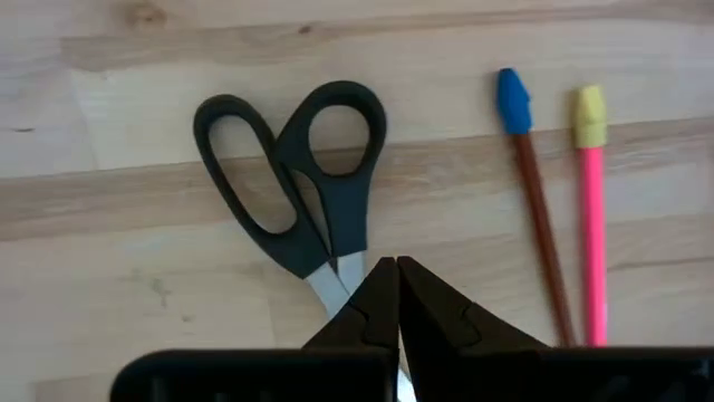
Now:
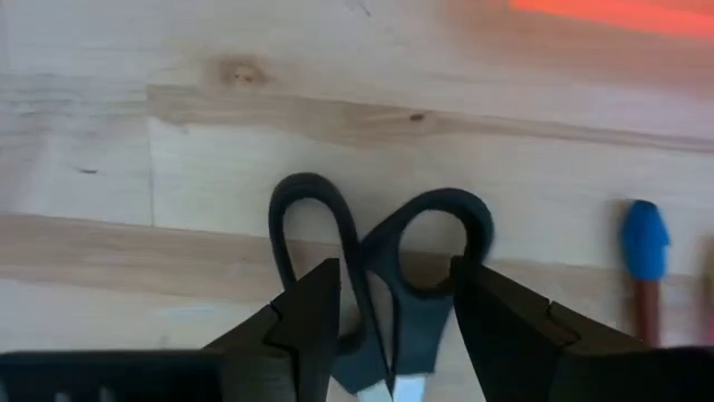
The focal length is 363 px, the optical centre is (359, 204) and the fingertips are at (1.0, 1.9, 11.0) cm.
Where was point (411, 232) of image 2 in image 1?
[321, 132]
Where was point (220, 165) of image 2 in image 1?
[144, 103]
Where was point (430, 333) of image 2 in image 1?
[356, 212]
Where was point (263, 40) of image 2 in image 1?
out of view
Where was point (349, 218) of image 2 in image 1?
[265, 126]
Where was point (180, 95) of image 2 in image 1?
[92, 44]
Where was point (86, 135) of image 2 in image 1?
[11, 97]
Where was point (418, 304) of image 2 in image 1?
[339, 189]
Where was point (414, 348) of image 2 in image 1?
[345, 229]
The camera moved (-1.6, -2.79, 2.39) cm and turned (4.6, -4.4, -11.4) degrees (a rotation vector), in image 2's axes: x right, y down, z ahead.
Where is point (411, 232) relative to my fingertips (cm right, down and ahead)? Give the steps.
Same point in image 1: (321, 132)
Lens distortion: small
With the camera's turn undone = (321, 132) rotated by (-4.6, 4.4, 11.4) degrees = (361, 159)
Parallax in y = 159 − 232 = -73 px
Pixels from centre = 159 − 204 = -45 px
Depth = (focal length × move down − pixels from centre × move ahead) / parallax = (363 × (-2.79) − (-45) × 2.39) / (-73) = (-1012.77 − (-107.55)) / (-73) = -905.22 / (-73) = 12.4 cm
Right of the camera = (x − centre x) × depth / focal length = (411 − 359) × 12.4 / 363 = 1.8 cm
Down from the camera = (y − centre y) × depth / focal length = (232 − 204) × 12.4 / 363 = 1.0 cm
Offset = (right, down, depth) − fingertips = (1.8, 1.0, 12.4) − (1.0, 1.9, 11.0) = (0.8, -0.9, 1.4) cm
Between the fingers? no
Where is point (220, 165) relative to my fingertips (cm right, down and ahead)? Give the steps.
Same point in image 1: (144, 103)
Lens distortion: small
With the camera's turn undone = (144, 103) rotated by (-4.6, 4.4, 11.4) degrees = (204, 102)
Parallax in y = 102 − 165 = -63 px
Pixels from centre = 102 − 204 = -102 px
Depth = (focal length × move down − pixels from centre × move ahead) / parallax = (363 × (-2.79) − (-102) × 2.39) / (-63) = (-1012.77 − (-243.78)) / (-63) = -768.99 / (-63) = 12.2 cm
Right of the camera = (x − centre x) × depth / focal length = (220 − 359) × 12.2 / 363 = -4.7 cm
Down from the camera = (y − centre y) × depth / focal length = (165 − 204) × 12.2 / 363 = -1.3 cm
Offset = (right, down, depth) − fingertips = (-4.7, -1.3, 12.2) − (1.0, 1.9, 11.0) = (-5.7, -3.2, 1.2) cm
Between the fingers? no
